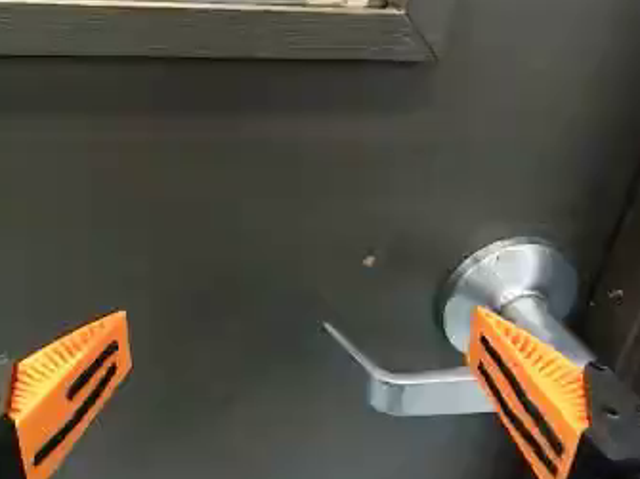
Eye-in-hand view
The 3D distance between the surface at [308, 27] and the surface at [163, 395] comes to 23.5 centimeters.
Of the surface at [333, 163] and the surface at [308, 27], the camera is farther from the surface at [333, 163].
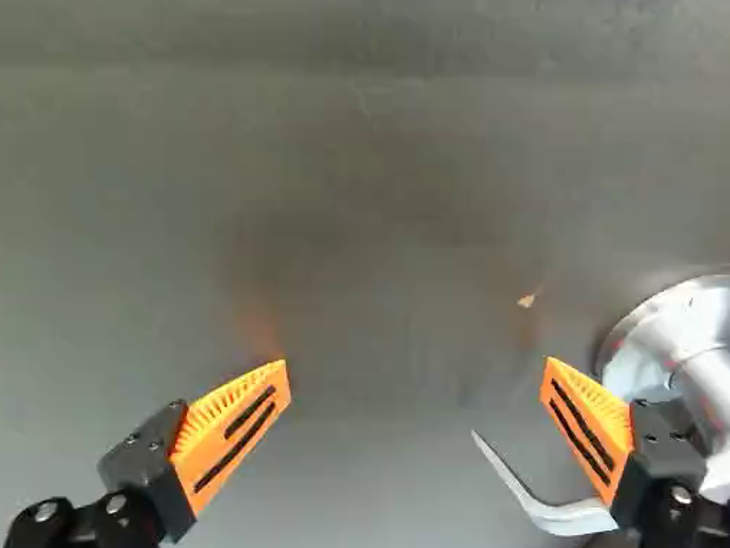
The 3D distance between the surface at [249, 25] and the surface at [638, 469] comes to 18.7 centimeters.
Of the surface at [219, 64] and the surface at [561, 393], the camera is farther from the surface at [561, 393].
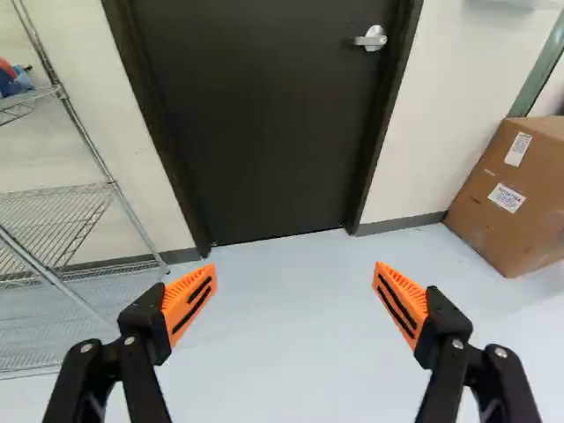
The 3D distance between the handle near [372, 39] and the surface at [400, 34] comes to 12.1 centimeters.
Of the surface at [441, 263] and the handle near [372, 39], the camera is farther from the surface at [441, 263].
